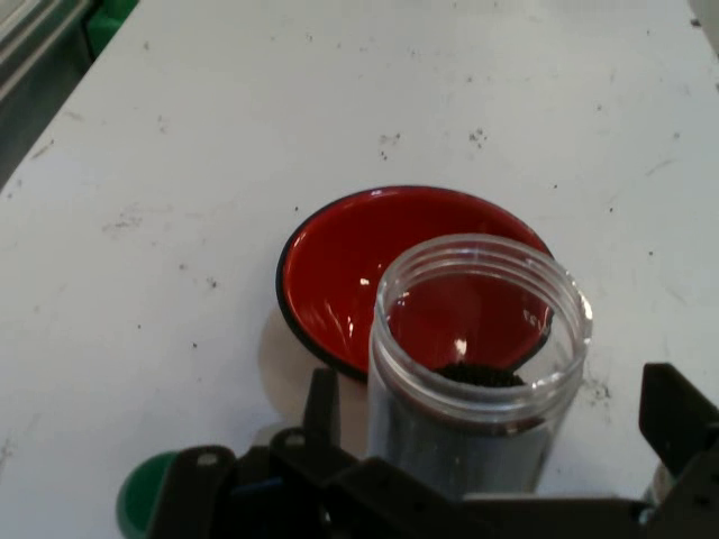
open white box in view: no
